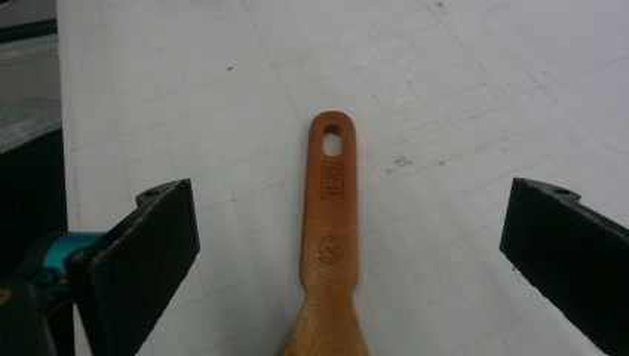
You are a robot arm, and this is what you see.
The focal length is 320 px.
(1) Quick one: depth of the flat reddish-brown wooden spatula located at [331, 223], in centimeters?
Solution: 14.1 centimeters
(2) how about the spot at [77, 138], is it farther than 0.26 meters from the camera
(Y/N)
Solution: N
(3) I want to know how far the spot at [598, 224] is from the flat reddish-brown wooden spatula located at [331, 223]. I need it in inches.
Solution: 3.7 inches
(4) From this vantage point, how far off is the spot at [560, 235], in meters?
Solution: 0.069 meters
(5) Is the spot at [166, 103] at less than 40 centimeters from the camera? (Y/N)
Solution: Y
